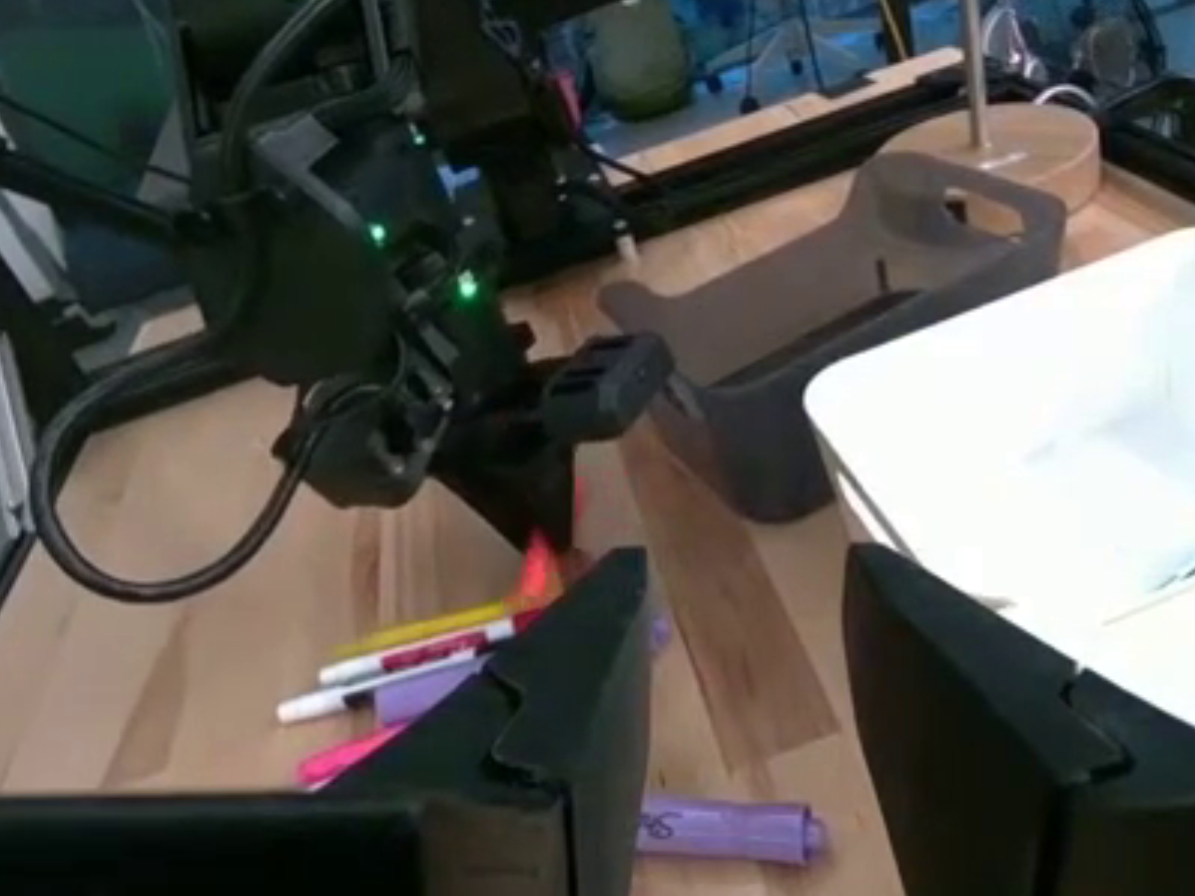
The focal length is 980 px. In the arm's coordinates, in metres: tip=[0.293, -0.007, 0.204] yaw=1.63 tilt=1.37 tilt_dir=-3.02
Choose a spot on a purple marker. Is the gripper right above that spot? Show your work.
Purple marker: pixel (720, 834)
Going straight down, the gripper lands: below the image
Gap right in the image ≈ -0.053 m
Gap up in the image ≈ 0.107 m
Image right, in the arm's axes = (cos(yaw), sin(yaw)) = (cos(1.63), sin(1.63)) = (-0.059, 0.998)
Image up, in the arm's axes = (-sin(yaw), cos(yaw)) = (-0.998, -0.059)
Move = gap right × image right + gap up × image up = -0.053 × (-0.059, 0.998) + 0.107 × (-0.998, -0.059) = (-0.104, -0.059) m
Target = tip + move = (0.293, -0.007) + (-0.104, -0.059) = (0.189, -0.066) m
Length of the move = √((-0.104)² + (-0.059)²) = 0.120 m
Lined up (within 0.02 m)? 0.120 ≥ 0.02, so no
